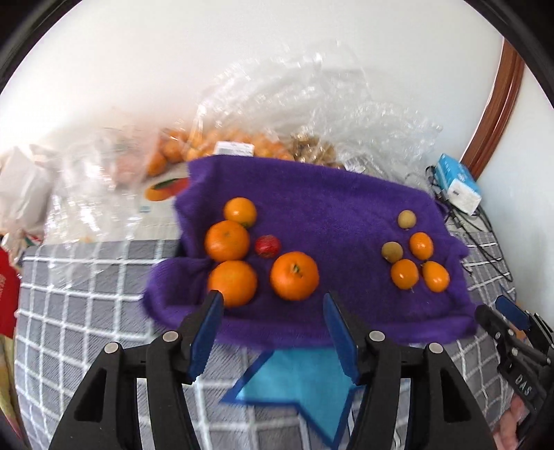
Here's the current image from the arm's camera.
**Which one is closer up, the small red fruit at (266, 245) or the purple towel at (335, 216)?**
the small red fruit

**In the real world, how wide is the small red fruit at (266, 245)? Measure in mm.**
25mm

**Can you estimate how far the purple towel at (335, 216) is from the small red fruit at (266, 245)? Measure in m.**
0.105m

